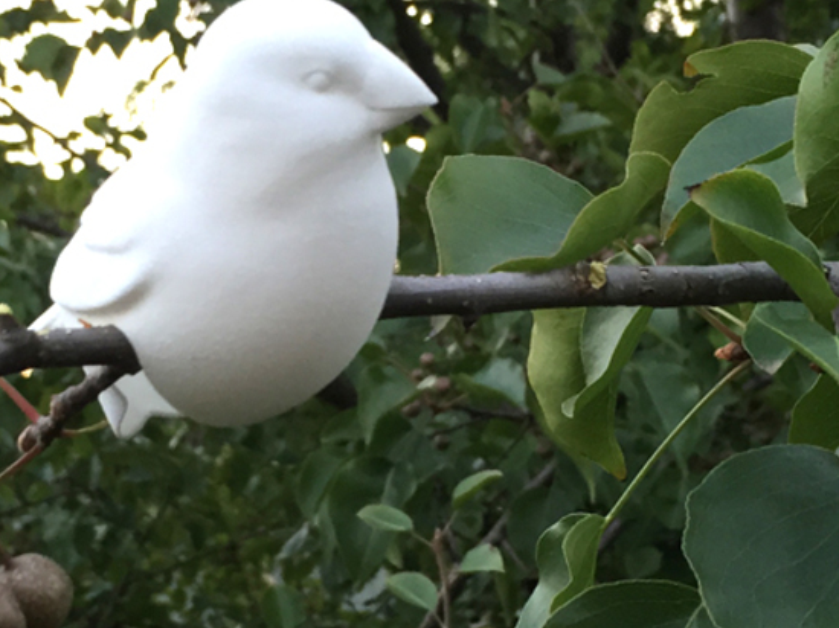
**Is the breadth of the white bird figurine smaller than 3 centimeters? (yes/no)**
no

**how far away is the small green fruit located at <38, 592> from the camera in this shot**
The depth is 33.3 centimeters.

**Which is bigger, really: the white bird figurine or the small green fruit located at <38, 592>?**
bigger is the white bird figurine

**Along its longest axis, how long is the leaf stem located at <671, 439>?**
Approximately 4.3 centimeters.

